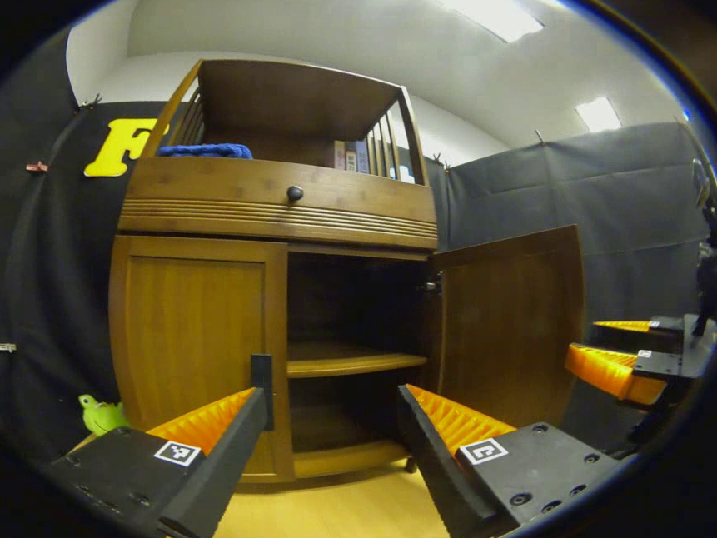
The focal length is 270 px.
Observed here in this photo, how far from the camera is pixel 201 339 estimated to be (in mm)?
326

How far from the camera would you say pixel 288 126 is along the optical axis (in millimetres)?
783

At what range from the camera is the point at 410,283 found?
551mm

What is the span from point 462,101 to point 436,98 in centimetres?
24.5

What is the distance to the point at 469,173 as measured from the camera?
1314 mm

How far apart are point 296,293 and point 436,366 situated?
0.440 m

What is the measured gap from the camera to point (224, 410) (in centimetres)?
10.4

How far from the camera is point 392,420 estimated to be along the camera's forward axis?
0.580 m

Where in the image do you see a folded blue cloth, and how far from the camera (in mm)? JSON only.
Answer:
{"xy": [206, 151], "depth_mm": 405}

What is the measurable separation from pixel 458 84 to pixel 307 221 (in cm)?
228.5

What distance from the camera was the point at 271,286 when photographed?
0.376 metres

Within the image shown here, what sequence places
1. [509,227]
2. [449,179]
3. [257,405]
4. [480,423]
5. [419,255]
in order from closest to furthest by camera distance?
[480,423]
[257,405]
[419,255]
[509,227]
[449,179]

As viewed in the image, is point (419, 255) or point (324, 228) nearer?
point (324, 228)

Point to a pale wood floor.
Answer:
(331, 520)

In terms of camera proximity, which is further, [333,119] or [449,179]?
[449,179]

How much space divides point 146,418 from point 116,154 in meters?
0.978

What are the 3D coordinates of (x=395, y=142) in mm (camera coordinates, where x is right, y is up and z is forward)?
(118, 423, 708)

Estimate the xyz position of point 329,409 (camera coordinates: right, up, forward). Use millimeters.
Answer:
(-83, -527, 766)

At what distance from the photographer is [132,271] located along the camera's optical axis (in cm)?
28.8

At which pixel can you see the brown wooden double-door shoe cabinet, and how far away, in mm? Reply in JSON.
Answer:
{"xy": [276, 213], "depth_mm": 392}

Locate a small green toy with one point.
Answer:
[102, 415]
